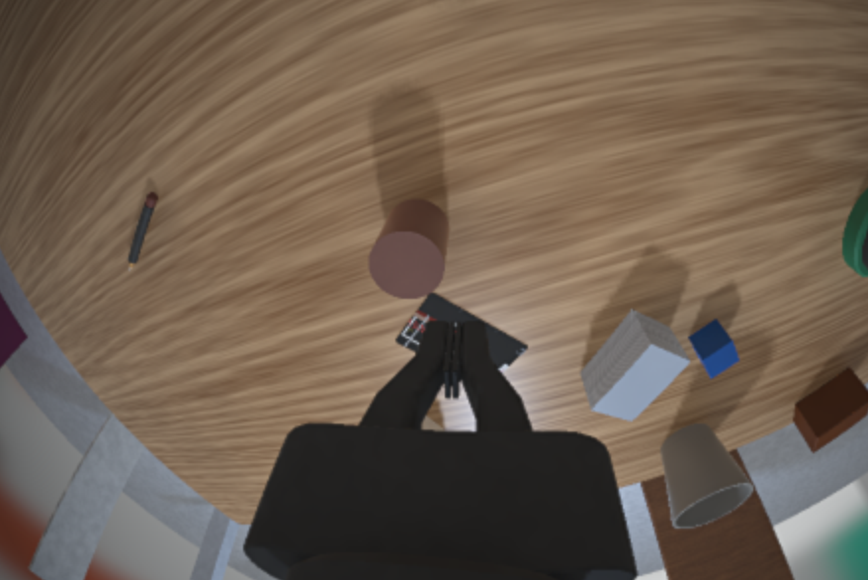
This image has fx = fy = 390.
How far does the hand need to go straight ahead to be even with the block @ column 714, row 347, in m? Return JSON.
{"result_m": 0.085}

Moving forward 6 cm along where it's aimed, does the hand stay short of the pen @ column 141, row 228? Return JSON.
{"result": true}

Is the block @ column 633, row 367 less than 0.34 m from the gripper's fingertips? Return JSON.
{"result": true}

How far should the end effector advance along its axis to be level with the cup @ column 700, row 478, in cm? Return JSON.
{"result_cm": 4.7}

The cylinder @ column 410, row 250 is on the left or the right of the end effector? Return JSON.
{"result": "left"}

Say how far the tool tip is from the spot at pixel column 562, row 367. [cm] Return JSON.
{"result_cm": 17.4}

